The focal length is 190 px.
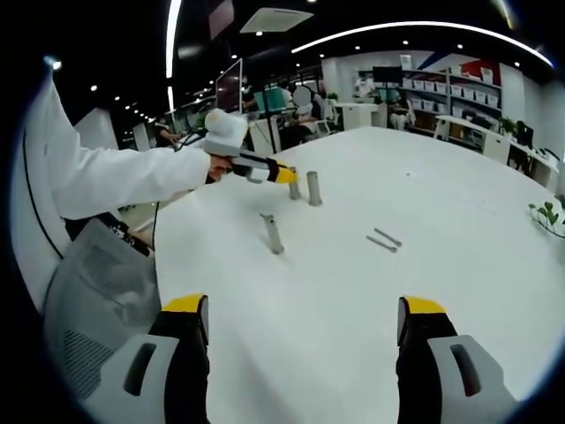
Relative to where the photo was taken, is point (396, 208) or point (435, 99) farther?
point (435, 99)

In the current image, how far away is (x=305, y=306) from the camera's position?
0.197m

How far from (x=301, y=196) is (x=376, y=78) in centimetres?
405.7

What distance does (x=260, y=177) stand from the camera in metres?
0.317

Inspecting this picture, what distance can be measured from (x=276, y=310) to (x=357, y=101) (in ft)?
17.467

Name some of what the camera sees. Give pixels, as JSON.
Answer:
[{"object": "white sleeve", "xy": [123, 176]}]

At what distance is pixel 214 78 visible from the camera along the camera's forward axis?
3.664m

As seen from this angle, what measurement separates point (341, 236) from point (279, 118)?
2.429 metres

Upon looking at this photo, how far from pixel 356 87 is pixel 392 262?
5.551 metres

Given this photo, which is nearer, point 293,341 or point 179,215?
point 293,341

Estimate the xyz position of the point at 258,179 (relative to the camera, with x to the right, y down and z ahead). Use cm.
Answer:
(-6.2, -6.3, 31.7)

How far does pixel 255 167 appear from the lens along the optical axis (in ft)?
0.999

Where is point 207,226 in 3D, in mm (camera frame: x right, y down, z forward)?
(-183, 21, 368)

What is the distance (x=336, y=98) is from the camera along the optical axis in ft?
12.717

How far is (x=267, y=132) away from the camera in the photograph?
204.1 centimetres

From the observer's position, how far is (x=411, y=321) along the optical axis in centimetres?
9.8

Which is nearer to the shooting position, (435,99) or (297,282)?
(297,282)

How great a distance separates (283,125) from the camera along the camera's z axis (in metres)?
2.379
